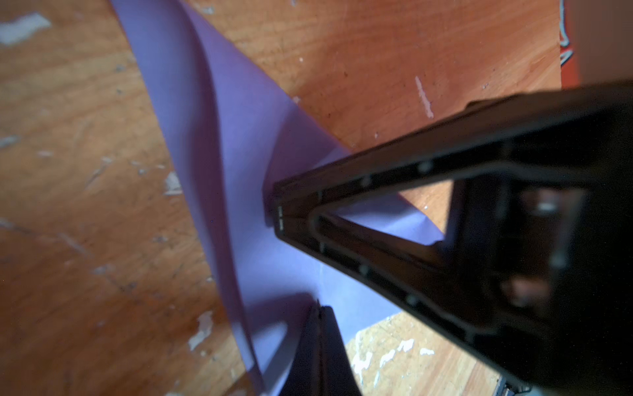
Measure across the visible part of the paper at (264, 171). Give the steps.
Physical size ≈ 6.3 cm
Edge pixels: (186, 200), (338, 144)
Apparent size = √((338 - 186)² + (200 - 144)²) = 162 px
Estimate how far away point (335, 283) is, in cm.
10.4
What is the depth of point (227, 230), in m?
0.076
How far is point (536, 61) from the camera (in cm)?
27.7
